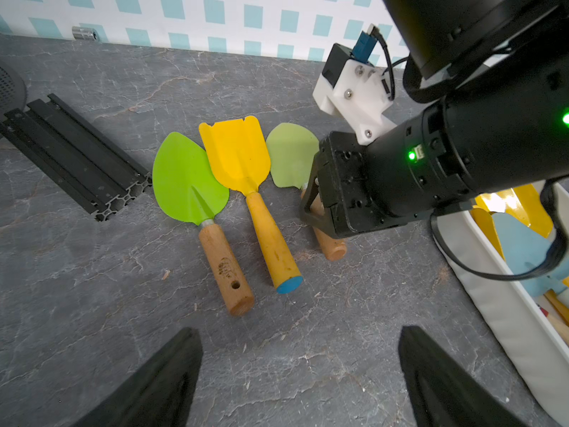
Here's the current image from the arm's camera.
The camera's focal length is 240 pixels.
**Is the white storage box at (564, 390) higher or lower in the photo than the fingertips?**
lower

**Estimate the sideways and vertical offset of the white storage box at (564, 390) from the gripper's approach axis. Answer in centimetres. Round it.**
22 right, 13 down

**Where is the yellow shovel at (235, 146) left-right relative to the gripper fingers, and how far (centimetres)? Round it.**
7 left

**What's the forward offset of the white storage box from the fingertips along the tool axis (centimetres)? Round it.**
5

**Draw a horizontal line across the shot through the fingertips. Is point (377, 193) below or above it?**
above

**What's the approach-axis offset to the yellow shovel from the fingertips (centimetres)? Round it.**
22

